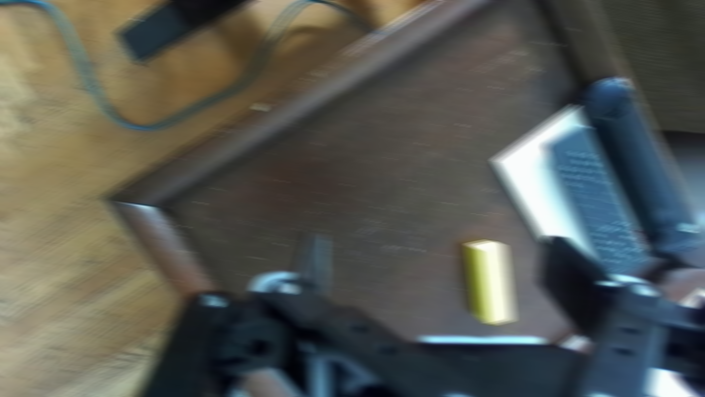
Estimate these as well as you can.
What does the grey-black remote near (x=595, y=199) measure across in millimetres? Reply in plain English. In reality, the grey-black remote near (x=595, y=199) is 49 mm wide.
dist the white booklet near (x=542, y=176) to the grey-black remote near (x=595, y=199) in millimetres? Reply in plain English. The vector from the white booklet near (x=542, y=176) to the grey-black remote near (x=595, y=199) has a length of 56 mm.
